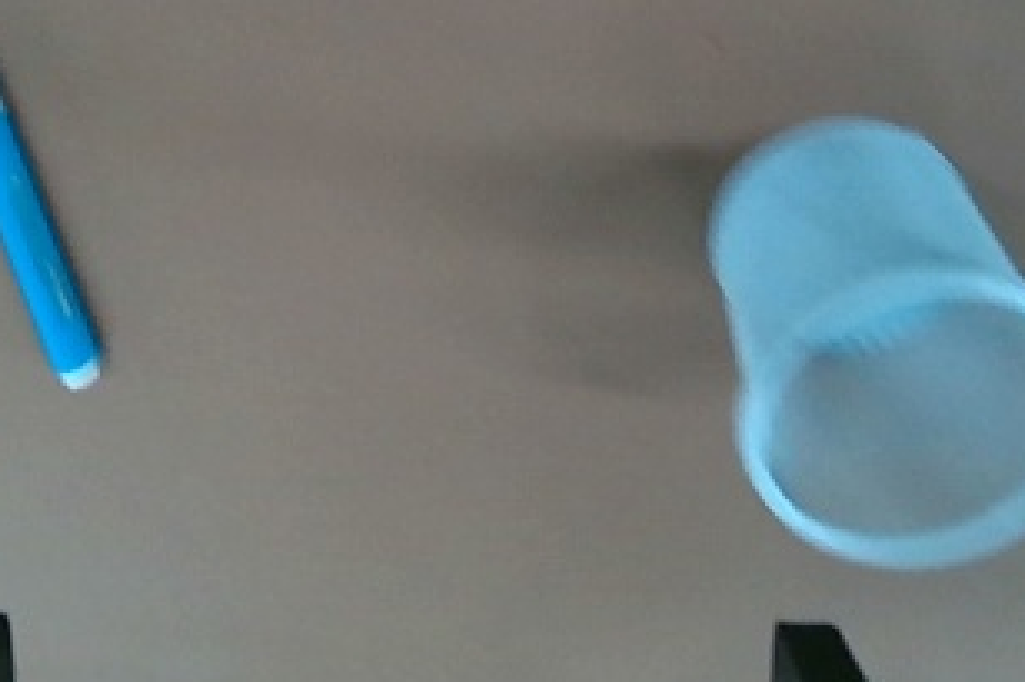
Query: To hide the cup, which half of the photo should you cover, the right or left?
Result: right
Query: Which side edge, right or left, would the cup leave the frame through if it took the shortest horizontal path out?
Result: right
